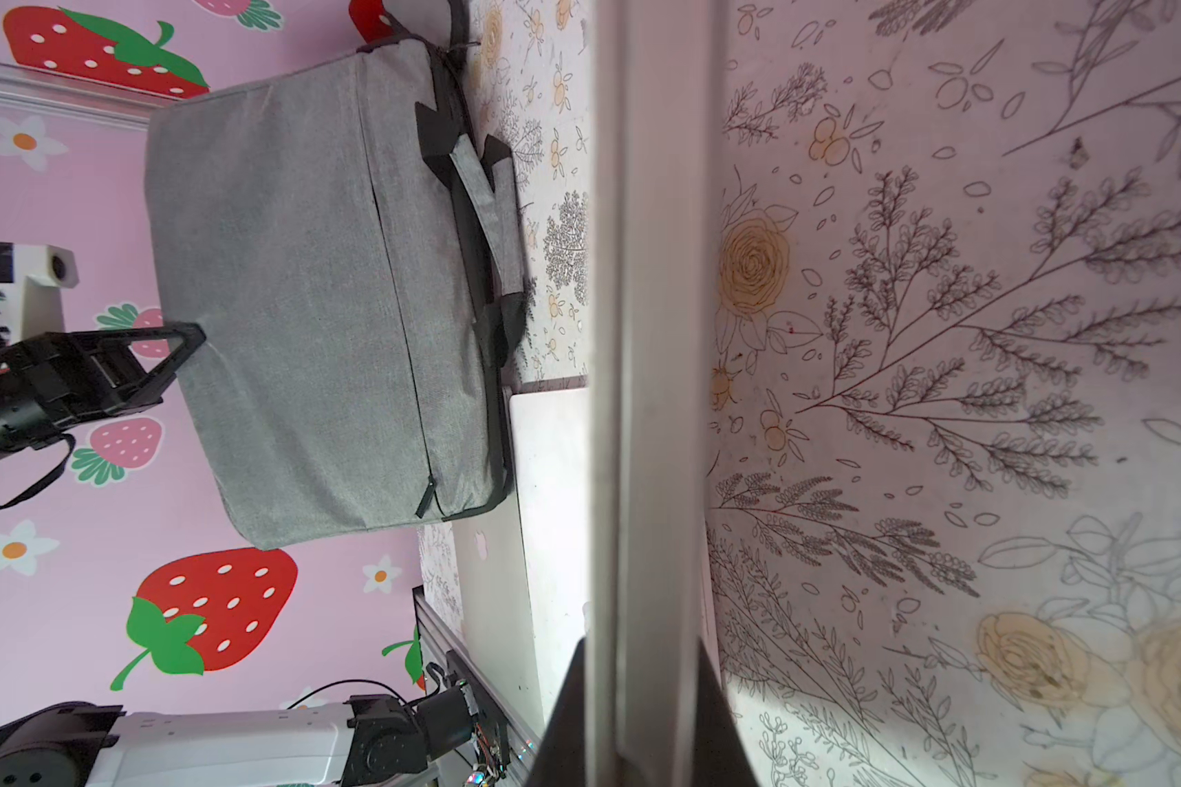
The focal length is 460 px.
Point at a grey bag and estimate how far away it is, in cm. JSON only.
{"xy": [335, 221], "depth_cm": 36.0}
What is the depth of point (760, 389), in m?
0.209
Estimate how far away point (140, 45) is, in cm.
54.6
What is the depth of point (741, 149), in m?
0.203
